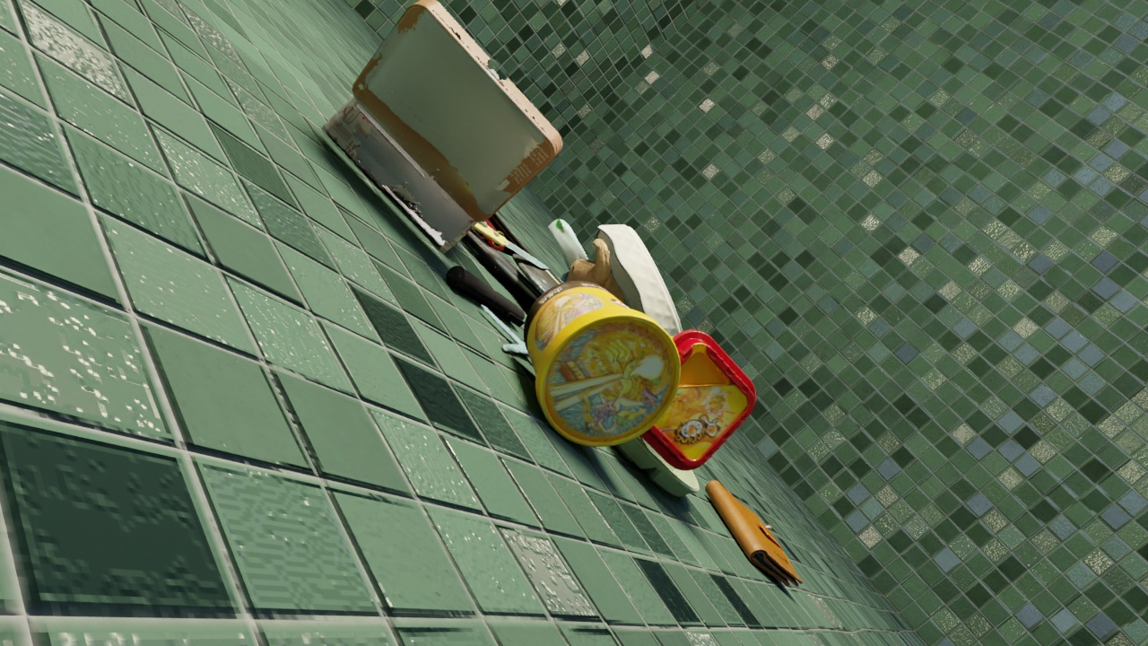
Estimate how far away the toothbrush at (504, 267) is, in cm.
98.8
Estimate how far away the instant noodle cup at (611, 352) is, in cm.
70.0
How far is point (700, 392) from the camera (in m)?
0.779
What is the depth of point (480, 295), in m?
0.785
